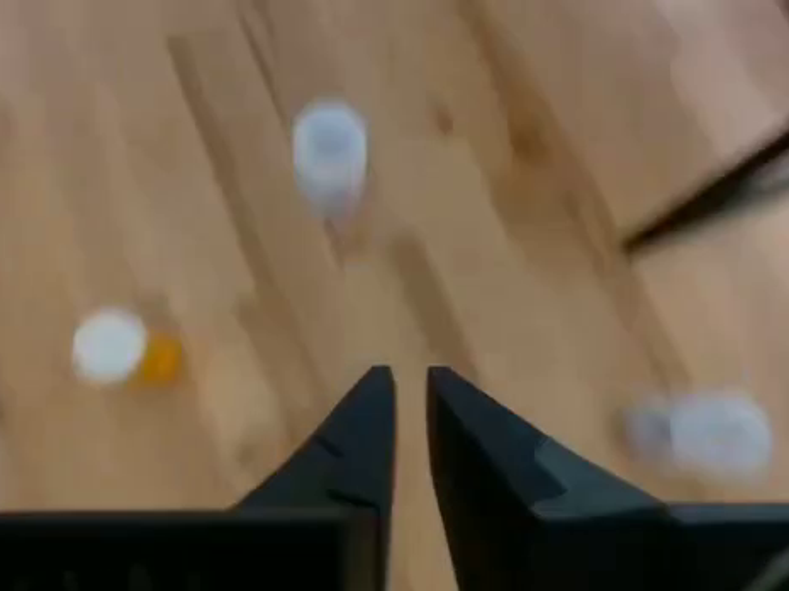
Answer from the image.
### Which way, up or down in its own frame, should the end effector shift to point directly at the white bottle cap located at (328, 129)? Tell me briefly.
The gripper should go up.

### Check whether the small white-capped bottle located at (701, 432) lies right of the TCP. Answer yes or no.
yes

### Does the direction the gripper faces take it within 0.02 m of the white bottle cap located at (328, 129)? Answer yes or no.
no

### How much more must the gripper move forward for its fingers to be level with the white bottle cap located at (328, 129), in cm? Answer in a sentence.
The gripper's remaining advance to be level with the white bottle cap located at (328, 129) is 14.8 cm.

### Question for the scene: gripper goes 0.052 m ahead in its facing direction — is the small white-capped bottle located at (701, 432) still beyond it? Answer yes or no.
yes

